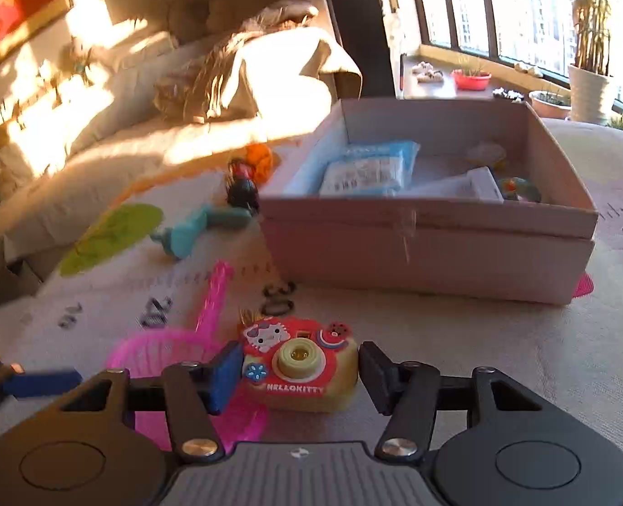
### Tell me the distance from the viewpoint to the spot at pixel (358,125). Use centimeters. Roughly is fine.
I'd say 33 cm.

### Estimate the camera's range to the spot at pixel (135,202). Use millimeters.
Close to 411 mm.

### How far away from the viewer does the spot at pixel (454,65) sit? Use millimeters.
About 2774 mm.

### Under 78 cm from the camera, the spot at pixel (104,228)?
Yes.

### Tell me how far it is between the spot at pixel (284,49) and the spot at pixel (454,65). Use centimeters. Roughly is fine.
My estimate is 282 cm.

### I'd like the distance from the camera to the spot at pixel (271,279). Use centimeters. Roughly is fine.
That's 24 cm.

